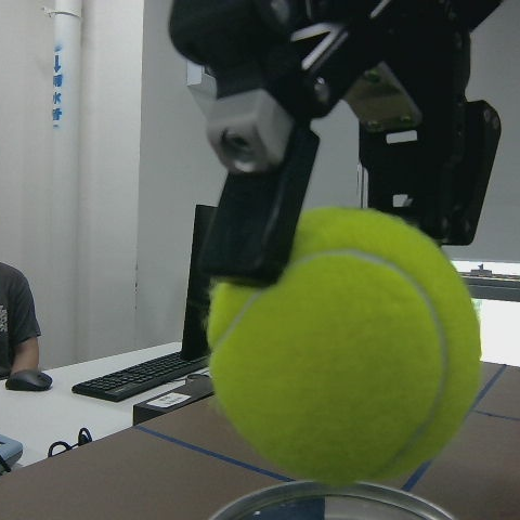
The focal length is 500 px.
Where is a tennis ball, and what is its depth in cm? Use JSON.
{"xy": [345, 365], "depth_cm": 10.1}
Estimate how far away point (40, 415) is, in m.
1.036
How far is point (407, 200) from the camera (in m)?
0.178
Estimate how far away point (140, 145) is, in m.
2.281
